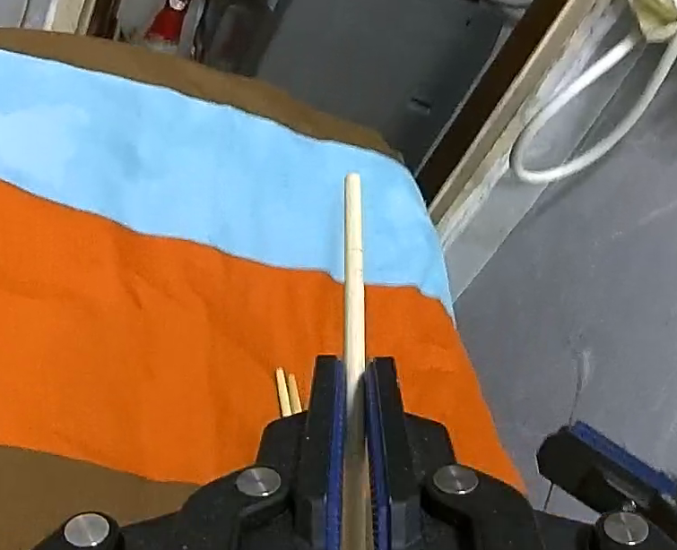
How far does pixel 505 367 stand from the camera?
958mm

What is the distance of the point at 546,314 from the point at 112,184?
2.517 feet

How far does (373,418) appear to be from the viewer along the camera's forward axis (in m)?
0.105

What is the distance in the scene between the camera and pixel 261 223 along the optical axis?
36.6cm

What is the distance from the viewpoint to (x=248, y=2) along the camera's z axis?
1265 millimetres

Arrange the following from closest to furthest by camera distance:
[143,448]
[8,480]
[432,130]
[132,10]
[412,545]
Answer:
[412,545]
[8,480]
[143,448]
[432,130]
[132,10]

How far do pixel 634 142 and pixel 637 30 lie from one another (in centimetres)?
18.8

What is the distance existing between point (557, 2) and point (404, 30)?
386 mm

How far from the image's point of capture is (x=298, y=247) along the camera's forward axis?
37.0 centimetres

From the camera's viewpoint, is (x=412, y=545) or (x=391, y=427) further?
(x=391, y=427)

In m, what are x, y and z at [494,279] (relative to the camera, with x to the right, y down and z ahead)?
(0.298, 0.012, 1.029)

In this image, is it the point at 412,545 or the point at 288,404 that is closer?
the point at 412,545

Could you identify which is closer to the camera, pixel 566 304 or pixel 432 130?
pixel 566 304

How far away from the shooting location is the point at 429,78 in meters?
1.202

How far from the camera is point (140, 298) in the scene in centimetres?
27.5

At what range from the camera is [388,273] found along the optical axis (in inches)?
15.63

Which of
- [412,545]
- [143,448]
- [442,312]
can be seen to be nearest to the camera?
[412,545]

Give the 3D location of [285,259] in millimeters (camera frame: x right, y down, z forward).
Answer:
(-34, -10, 356)

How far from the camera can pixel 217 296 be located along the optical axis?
1.001 ft

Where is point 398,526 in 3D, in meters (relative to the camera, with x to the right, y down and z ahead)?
(0.009, 0.038, 0.077)

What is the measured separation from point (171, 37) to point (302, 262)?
1.405 m

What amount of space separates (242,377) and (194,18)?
1.577 meters

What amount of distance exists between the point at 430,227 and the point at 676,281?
1.495 ft
